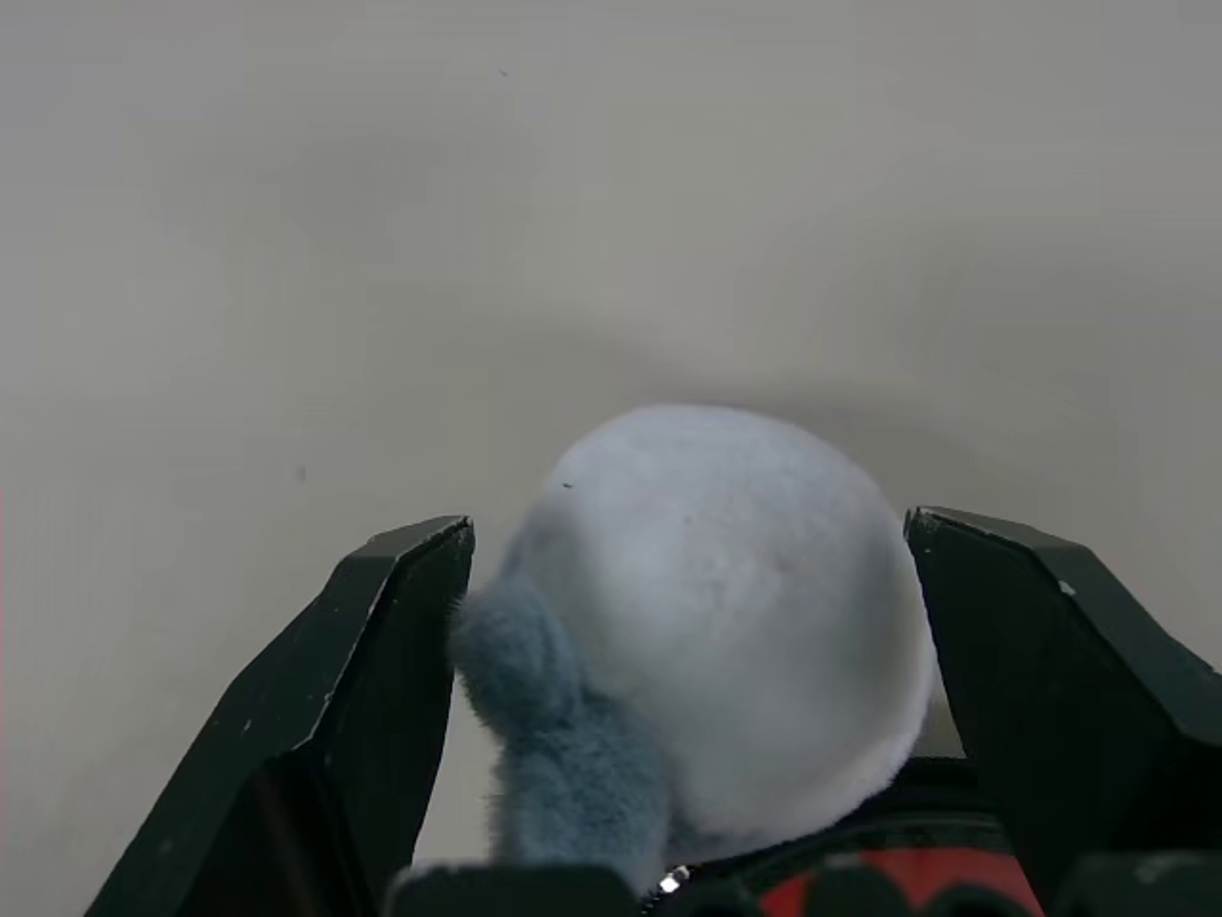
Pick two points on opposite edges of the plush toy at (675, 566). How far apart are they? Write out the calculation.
Physical size ≈ 6.0 cm
Endpoints: (643, 408), (733, 852)
Apparent size = √((733 - 643)² + (852 - 408)²) = 453 px
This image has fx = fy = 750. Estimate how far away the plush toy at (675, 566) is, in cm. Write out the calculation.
Depth = focal length × physical size / apparent size = 750 × 6.0 / 453 = 9.9 cm
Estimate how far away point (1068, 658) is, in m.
0.07
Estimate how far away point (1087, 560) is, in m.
0.07
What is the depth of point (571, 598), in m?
0.09
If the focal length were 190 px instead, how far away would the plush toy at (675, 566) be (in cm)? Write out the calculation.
Depth = focal length × physical size / apparent size = 190 × 6.0 / 453 = 2.5 cm
